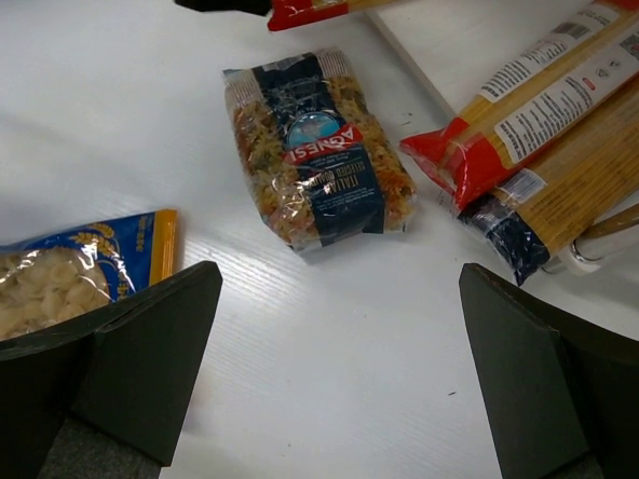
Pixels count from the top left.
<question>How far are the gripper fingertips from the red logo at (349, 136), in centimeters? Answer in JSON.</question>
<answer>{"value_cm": 24.2}</answer>
